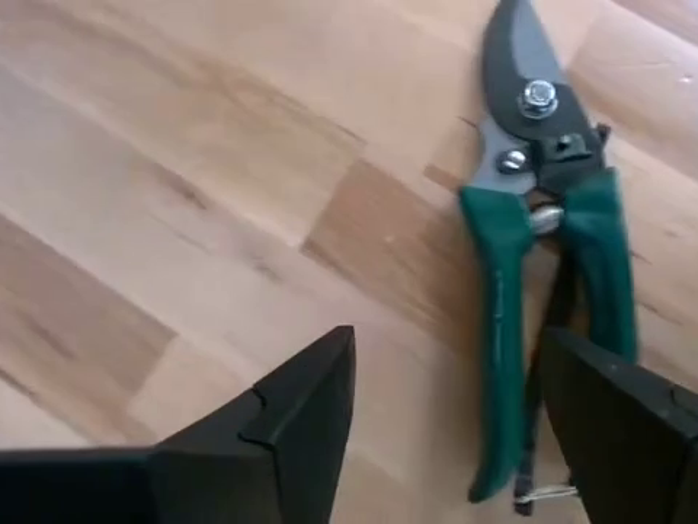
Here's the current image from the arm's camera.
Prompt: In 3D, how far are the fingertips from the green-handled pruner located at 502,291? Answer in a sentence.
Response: The green-handled pruner located at 502,291 is located 35 millimetres from the end effector's fingertips.

